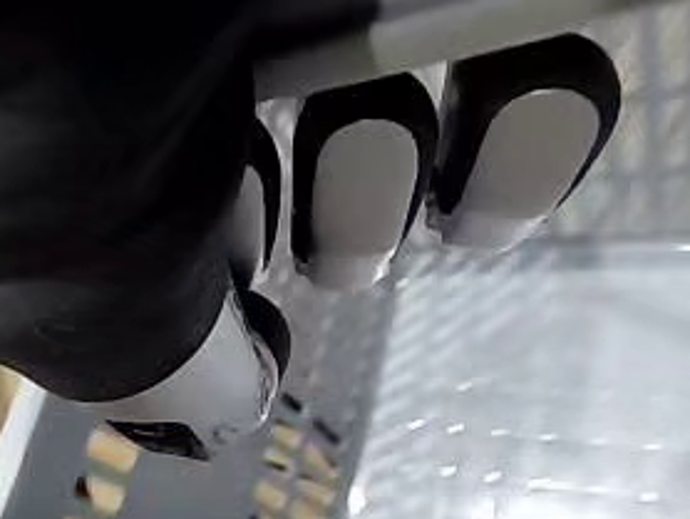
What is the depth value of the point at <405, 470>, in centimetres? around 32 cm
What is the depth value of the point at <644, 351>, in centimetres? around 32 cm
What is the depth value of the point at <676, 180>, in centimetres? around 32 cm
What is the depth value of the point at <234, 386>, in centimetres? around 10 cm
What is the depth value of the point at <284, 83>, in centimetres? around 7 cm
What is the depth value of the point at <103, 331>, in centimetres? around 7 cm
